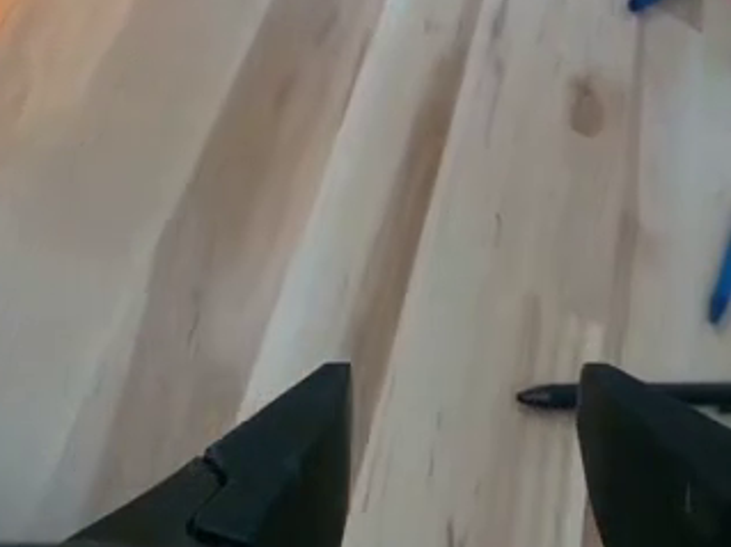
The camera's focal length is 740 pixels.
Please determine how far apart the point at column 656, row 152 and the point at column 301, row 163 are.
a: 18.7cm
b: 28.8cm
a: 18.7cm

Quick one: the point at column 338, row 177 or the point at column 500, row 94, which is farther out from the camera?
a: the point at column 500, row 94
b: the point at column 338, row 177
a: the point at column 500, row 94

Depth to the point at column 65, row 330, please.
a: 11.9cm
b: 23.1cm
b: 23.1cm

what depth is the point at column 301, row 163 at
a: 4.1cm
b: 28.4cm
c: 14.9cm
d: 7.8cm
b: 28.4cm

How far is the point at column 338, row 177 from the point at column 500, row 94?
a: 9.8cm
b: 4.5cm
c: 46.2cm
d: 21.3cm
a: 9.8cm

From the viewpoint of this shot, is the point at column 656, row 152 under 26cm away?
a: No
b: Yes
a: No

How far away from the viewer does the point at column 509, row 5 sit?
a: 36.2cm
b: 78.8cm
a: 36.2cm

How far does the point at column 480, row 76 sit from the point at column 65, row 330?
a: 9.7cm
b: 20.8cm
b: 20.8cm

